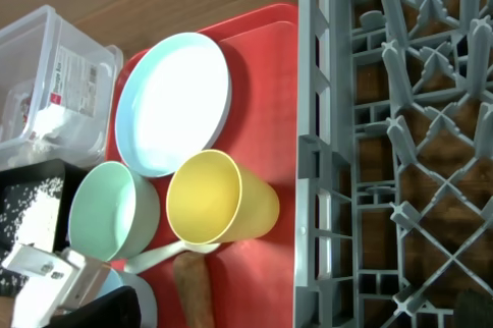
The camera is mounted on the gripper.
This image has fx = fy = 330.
Input: In this wrist-cam shot, is the white spoon on the left or the right side of the fingers?
Output: left
Input: The red serving tray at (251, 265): left or right of the hand?
Output: left
